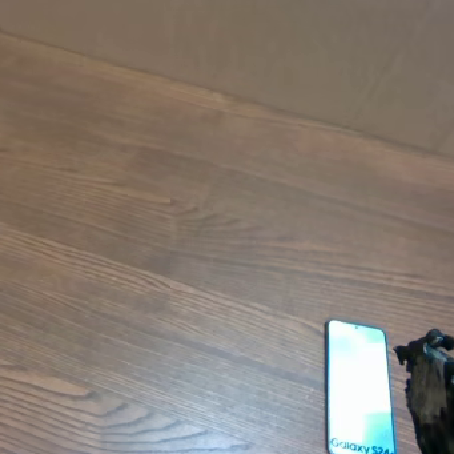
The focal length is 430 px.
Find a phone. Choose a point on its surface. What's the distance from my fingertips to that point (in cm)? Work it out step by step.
Where the fingertips would meet: at (167, 375), depth ≈ 9.5 cm
Phone: at (361, 422), depth ≈ 48.8 cm
Ahead = object depth - fingertip depth = 48.8 - 9.5 = 39.3 cm
Right of the fingertips ≈ 21.6 cm
Down from the fingertips ≈ 19.5 cm
Distance = sqrt(ahead^2 + right^2 + down^2) = sqrt(39.3^2 + 21.6^2 + 19.5^2) = 48.9 cm
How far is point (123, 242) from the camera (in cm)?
58.6
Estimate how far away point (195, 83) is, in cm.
77.4
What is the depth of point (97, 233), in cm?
59.0
